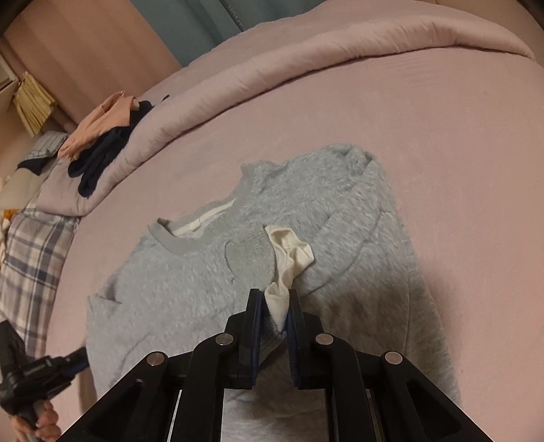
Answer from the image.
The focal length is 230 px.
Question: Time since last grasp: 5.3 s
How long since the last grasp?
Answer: 5.3 s

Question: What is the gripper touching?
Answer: The gripper is pinching part of a grey garment.

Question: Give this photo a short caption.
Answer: Robot gripper handling clothing on a bed

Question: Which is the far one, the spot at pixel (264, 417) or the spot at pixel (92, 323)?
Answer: the spot at pixel (92, 323)

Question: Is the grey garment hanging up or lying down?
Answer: It is lying on the pink bedding, with part of it pulled up.

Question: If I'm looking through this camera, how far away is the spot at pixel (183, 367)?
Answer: roughly 6.4 cm

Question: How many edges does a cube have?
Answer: A cube has 12 edges.

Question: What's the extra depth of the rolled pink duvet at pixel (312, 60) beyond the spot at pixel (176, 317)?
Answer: roughly 14.8 cm

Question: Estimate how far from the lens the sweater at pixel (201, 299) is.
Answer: roughly 18.1 cm

